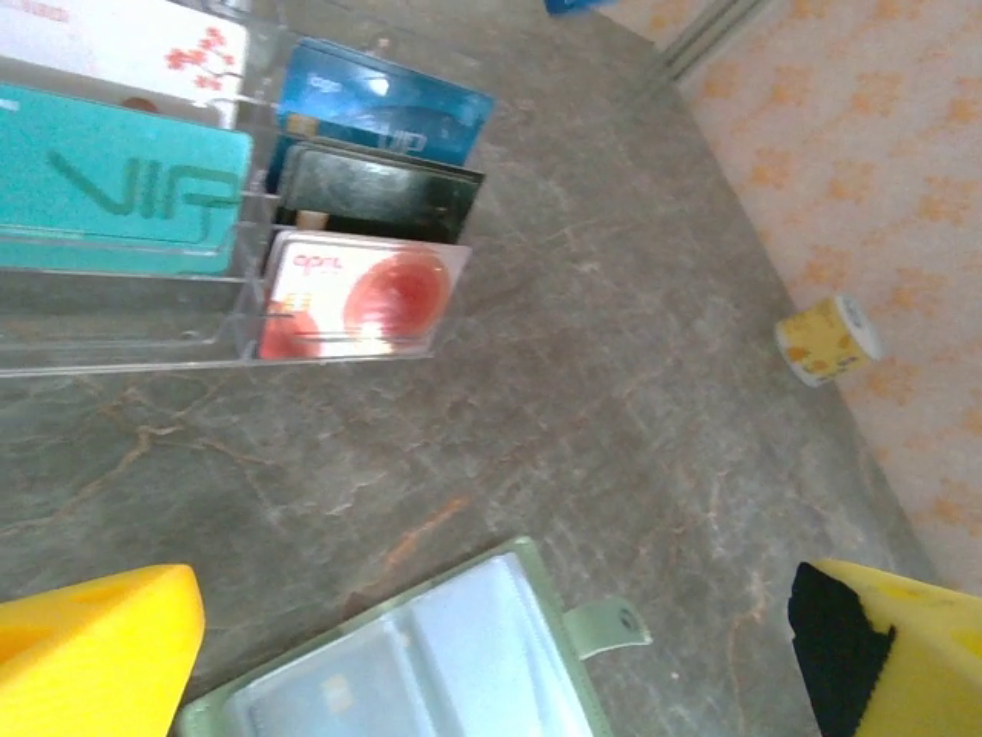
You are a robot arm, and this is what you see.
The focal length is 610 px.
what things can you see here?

a clear rack, several cards, an open green wallet with clear sleeves, a small yellow and white cylinder and the yellow gripper fingers.

Sideways adjustment for the card holder at column 415, row 660? Give it in centimetres.

2.9 left

wrist camera vertical offset from the gripper axis to the card holder at column 415, row 660
Give it in centimetres.

12.7 down

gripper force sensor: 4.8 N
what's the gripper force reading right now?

it's 4.8 N.

Tell me the along-axis distance from the gripper's tips to the card holder at column 415, row 660. Give it in centimetres.

8.8

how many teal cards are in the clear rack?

there's one teal card.

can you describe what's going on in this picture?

a gripper with yellow fingers is over a dark, marbled grey surface. there's a clear rack with colourful cards standing in it, and a pale green card wallet lies open nearby. off to the right, a small yellow and white cylinder sits by a wall or panel with an orange pattern.

